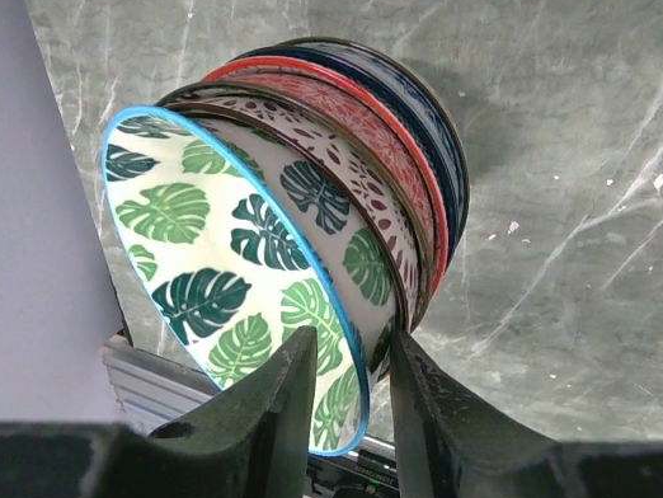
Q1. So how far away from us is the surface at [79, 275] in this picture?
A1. 449mm

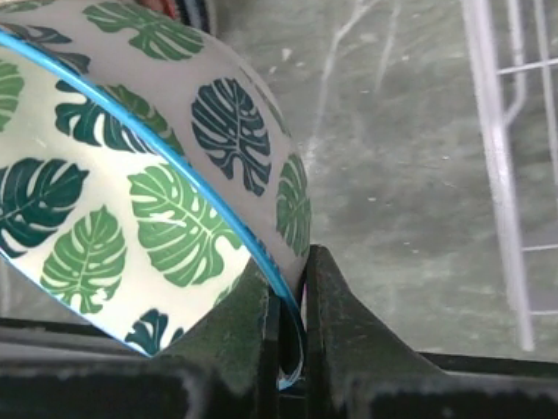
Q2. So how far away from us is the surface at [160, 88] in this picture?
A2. 98mm

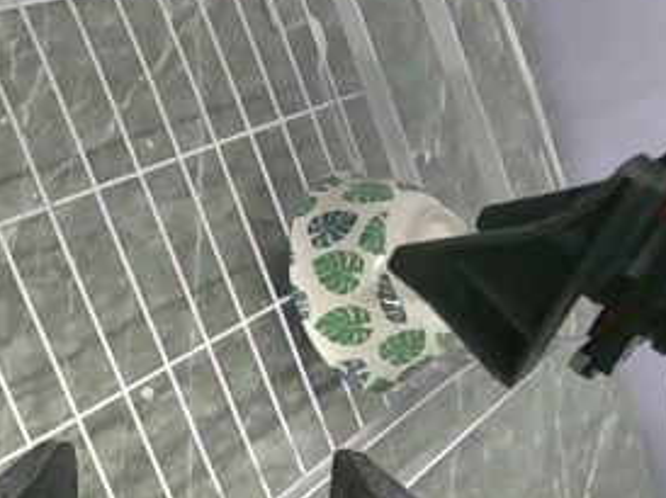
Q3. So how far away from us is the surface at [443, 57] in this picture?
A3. 546mm

